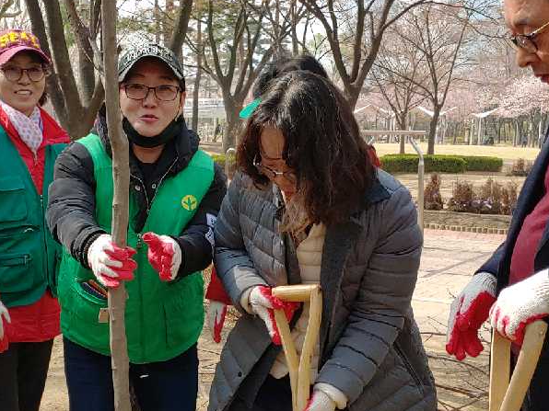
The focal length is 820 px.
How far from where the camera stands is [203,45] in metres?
19.2

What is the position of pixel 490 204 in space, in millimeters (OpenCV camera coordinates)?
(3650, 25, 14873)

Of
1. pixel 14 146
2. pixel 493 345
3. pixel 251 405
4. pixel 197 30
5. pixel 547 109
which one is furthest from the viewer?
pixel 547 109

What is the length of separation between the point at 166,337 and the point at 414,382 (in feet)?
2.49

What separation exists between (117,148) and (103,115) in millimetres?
1209

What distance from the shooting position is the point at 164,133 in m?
2.59

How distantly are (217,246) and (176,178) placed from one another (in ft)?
0.92

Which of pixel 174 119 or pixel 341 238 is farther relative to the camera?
pixel 174 119

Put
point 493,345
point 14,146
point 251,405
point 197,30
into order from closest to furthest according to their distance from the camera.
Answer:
1. point 493,345
2. point 251,405
3. point 14,146
4. point 197,30

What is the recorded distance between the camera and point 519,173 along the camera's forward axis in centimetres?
2531

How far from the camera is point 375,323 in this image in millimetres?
2211

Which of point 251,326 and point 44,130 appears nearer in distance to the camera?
point 251,326

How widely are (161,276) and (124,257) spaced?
31 centimetres

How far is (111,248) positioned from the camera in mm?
2046

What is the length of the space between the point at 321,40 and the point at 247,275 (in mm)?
17113

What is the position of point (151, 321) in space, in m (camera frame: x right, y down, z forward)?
(-0.38, 0.36, 2.50)

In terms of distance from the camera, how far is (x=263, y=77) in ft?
8.92

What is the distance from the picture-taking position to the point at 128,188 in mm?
2049

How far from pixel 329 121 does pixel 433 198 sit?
13518 millimetres

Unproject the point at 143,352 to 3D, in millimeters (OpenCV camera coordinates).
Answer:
(-405, 455, 2499)

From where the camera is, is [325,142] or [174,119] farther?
[174,119]

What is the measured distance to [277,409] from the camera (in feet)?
7.33

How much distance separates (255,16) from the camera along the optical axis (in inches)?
661
